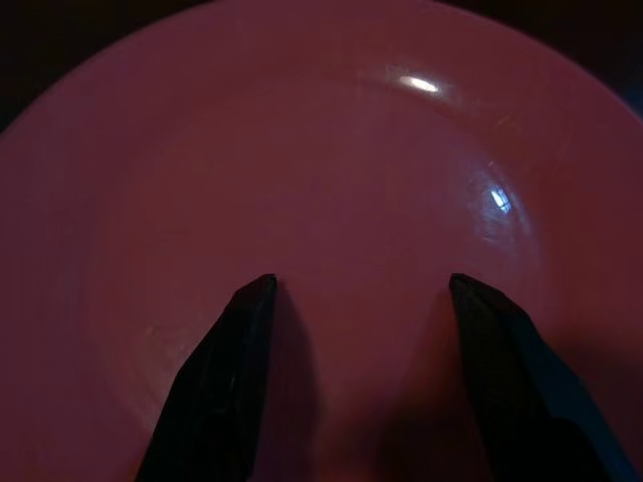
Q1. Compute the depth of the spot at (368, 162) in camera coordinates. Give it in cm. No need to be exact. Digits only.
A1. 12

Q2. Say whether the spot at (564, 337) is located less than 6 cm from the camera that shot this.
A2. no

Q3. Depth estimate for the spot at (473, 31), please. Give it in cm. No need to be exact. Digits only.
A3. 13

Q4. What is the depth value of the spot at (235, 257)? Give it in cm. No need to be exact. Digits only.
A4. 11

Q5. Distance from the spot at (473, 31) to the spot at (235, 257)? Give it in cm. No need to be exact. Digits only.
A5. 10

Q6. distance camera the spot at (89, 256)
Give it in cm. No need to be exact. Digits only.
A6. 11

